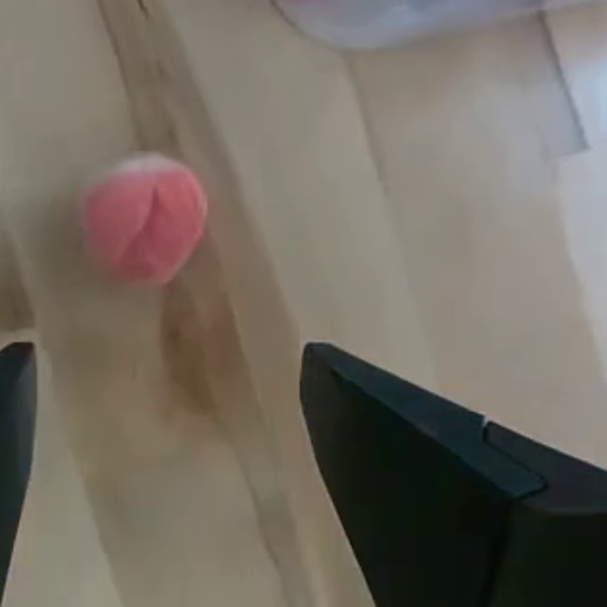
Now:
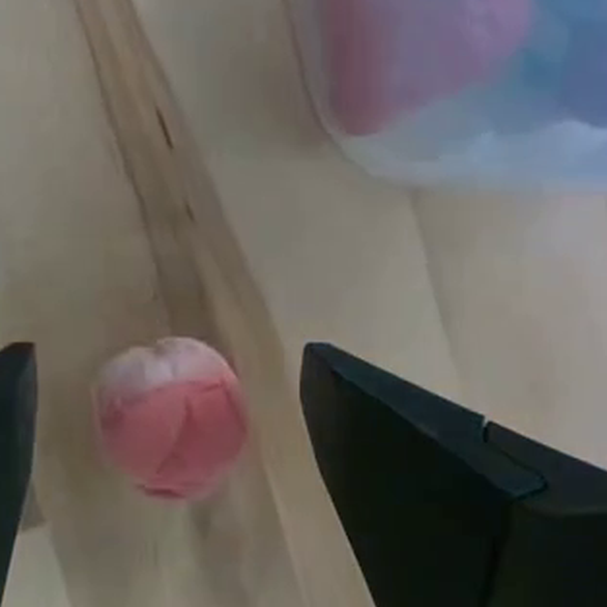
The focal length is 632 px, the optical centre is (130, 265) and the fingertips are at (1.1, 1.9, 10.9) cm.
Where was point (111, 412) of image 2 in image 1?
[90, 205]
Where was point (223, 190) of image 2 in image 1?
[188, 46]
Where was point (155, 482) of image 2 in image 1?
[128, 258]
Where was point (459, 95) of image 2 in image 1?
out of view
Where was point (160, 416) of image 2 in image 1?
[131, 200]
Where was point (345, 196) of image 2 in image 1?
[289, 53]
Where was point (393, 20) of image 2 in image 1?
out of view
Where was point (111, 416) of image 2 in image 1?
[90, 207]
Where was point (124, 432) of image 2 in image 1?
[101, 217]
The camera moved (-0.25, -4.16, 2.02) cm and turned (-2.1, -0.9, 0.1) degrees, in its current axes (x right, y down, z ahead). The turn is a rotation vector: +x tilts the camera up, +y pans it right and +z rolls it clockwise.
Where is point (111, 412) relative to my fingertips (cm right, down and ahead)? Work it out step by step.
Match in image 1: (90, 205)
Lens distortion: small
With the camera's turn undone = (90, 205) rotated by (2.1, 0.9, -0.1) degrees = (100, 182)
Shift in y = 182 - 412 = -230 px
Pixels from centre = 182 - 265 = -83 px
Depth = (focal length · move down - pixels from centre · move ahead) / shift = (632 · (-4.16) - (-83) · 2.02) / (-230) = (-2629.12 - (-167.66)) / (-230) = -2461.46 / (-230) = 10.7 cm
Right of the camera = (x - centre x) · depth / focal length = (111 - 130) · 10.7 / 632 = -0.3 cm
Down from the camera = (y - centre y) · depth / focal length = (412 - 265) · 10.7 / 632 = 2.5 cm
From the fingertips = (right, down, depth) - fingertips = (-0.3, 2.5, 10.7) - (1.1, 1.9, 10.9) = (-1.4, 0.6, -0.2) cm
Between the fingers? yes
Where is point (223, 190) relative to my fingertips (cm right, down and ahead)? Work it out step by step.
Match in image 1: (188, 46)
Lens distortion: small
With the camera's turn undone = (188, 46) rotated by (2.1, 0.9, -0.1) degrees = (198, 19)
Shift in y = 19 - 190 = -171 px
Pixels from centre = 19 - 265 = -246 px
Depth = (focal length · move down - pixels from centre · move ahead) / shift = (632 · (-4.16) - (-246) · 2.02) / (-171) = (-2629.12 - (-496.92)) / (-171) = -2132.2 / (-171) = 12.5 cm
Right of the camera = (x - centre x) · depth / focal length = (223 - 130) · 12.5 / 632 = 1.8 cm
Down from the camera = (y - centre y) · depth / focal length = (190 - 265) · 12.5 / 632 = -1.5 cm
From the fingertips = (right, down, depth) - fingertips = (1.8, -1.5, 12.5) - (1.1, 1.9, 10.9) = (0.7, -3.4, 1.6) cm
Between the fingers? no
